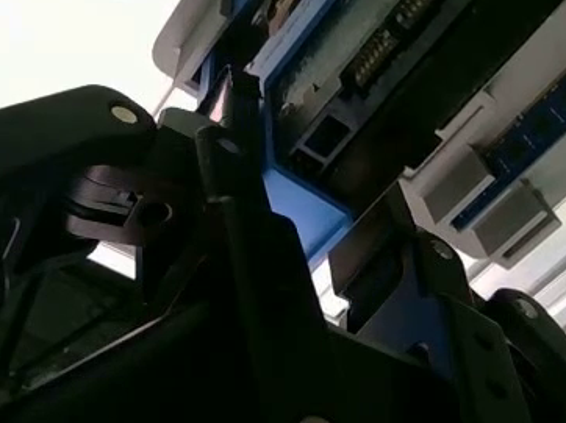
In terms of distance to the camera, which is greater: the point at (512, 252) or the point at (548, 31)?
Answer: point at (512, 252)
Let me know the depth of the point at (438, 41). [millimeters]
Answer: 108
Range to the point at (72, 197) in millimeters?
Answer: 104
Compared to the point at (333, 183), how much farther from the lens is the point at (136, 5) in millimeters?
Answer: 130
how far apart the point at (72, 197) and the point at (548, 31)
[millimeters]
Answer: 232
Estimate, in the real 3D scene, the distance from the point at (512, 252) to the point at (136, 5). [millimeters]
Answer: 210
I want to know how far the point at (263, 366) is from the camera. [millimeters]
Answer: 72
